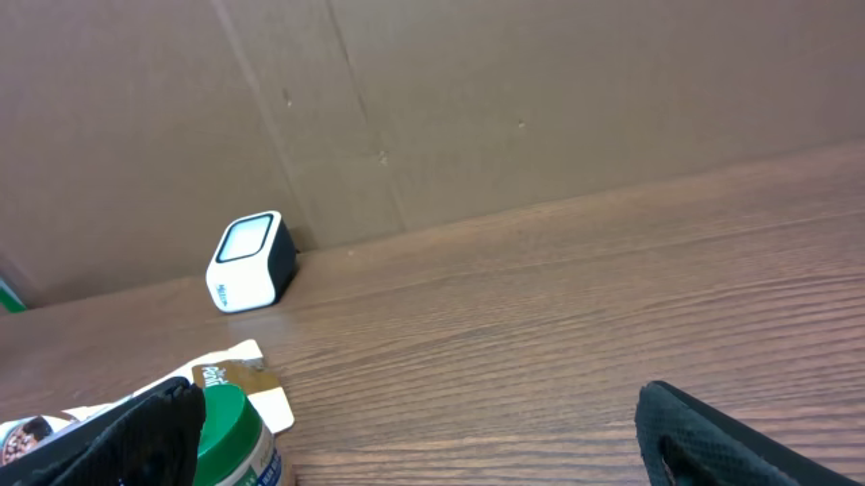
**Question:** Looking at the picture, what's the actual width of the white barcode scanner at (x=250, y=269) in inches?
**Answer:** roughly 4.6 inches

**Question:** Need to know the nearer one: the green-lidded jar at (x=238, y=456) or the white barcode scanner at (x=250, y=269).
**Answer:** the green-lidded jar

